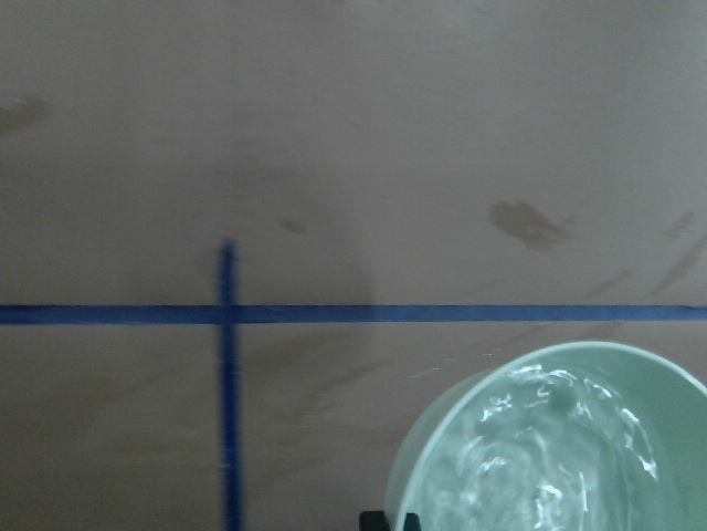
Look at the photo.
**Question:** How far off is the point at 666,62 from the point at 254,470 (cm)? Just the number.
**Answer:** 37.0

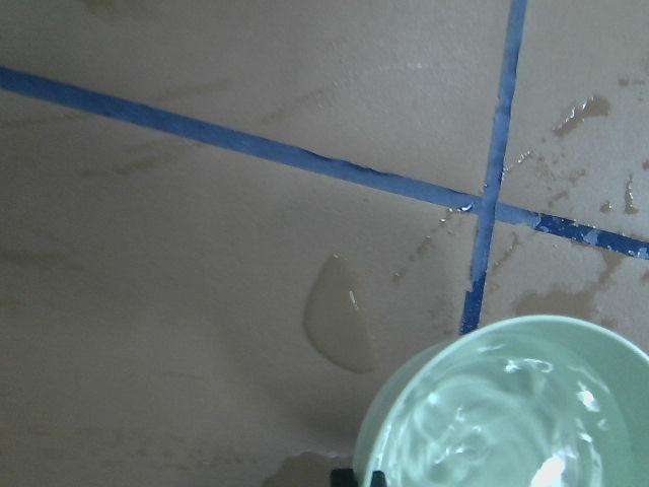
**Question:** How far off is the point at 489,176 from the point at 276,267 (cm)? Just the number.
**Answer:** 12.7

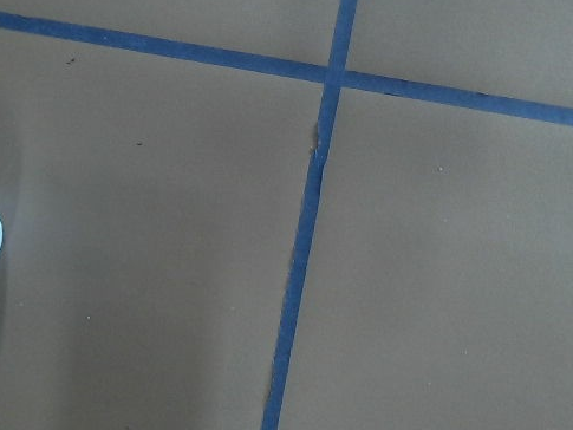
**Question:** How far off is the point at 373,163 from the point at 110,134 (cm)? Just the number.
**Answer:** 16.2

